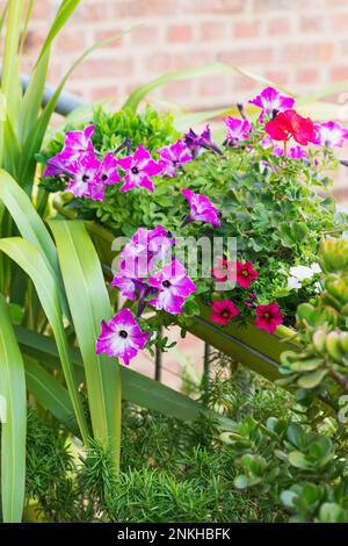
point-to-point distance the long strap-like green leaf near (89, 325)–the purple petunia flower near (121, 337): 0.06 m
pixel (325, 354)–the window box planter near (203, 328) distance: 0.40 m
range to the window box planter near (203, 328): 1.75 m
